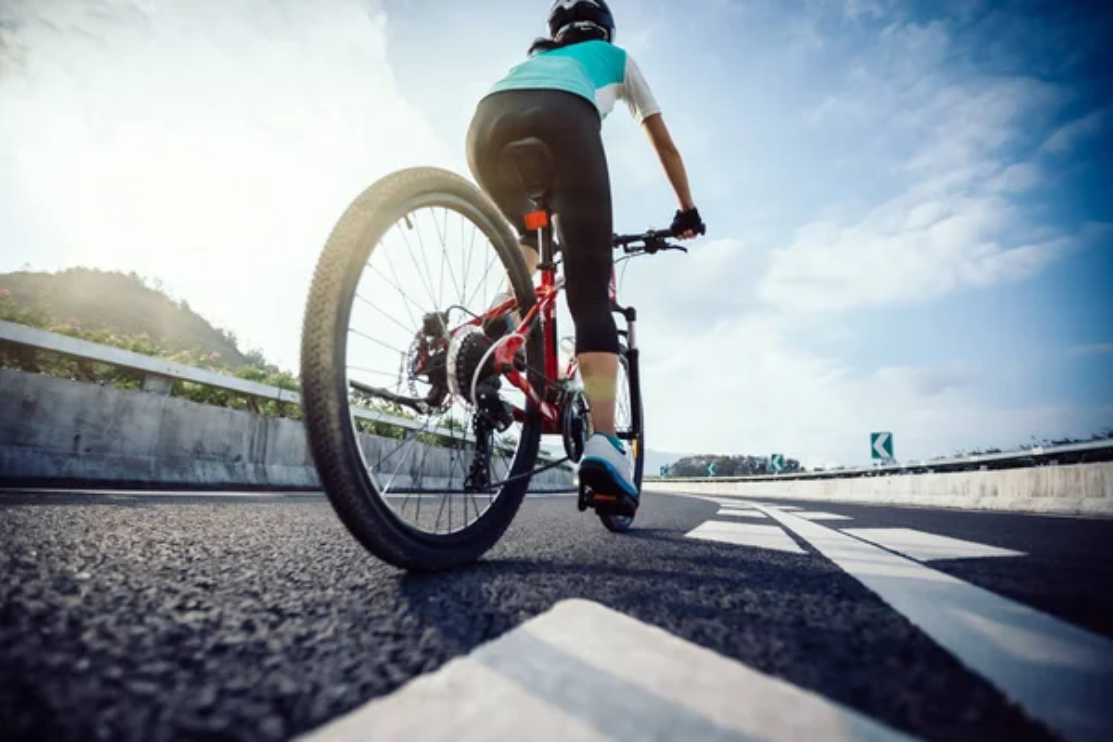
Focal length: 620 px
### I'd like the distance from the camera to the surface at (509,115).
I'd estimate 1.336 m.

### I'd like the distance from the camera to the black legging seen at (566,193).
I'd estimate 1.354 m.

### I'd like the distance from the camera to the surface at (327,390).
I'd estimate 0.900 m.

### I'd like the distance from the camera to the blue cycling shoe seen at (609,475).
I'd estimate 1.238 m.

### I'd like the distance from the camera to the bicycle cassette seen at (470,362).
I'd estimate 1.256 m.

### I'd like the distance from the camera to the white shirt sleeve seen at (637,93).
I'd estimate 1.526 m.

